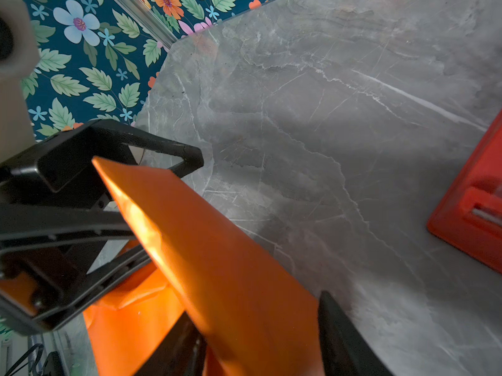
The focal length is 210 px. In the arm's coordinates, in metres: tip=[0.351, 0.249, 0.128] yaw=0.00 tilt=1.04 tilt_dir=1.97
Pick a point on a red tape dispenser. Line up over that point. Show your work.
Red tape dispenser: at (489, 217)
Where the gripper would land: (259, 303)
Error right in the picture ≈ 0.099 m
Error up in the picture ≈ 0.037 m
Picture right, in the arm's axes = (cos(yaw), sin(yaw)) = (cos(0.00), sin(0.00)) = (1.000, 0.000)
Picture up, in the arm's axes = (-sin(yaw), cos(yaw)) = (0.000, 1.000)
Move = error right · picture right + error up · picture up = 0.099 · (1.000, 0.000) + 0.037 · (0.000, 1.000) = (0.099, 0.037) m
Target = tip + move = (0.351, 0.249) + (0.099, 0.037) = (0.450, 0.286) m
Distance to move = √(0.099² + 0.037²) = 0.106 m
Lined up before moving (within 0.02 m)? 0.106 ≥ 0.02, so no
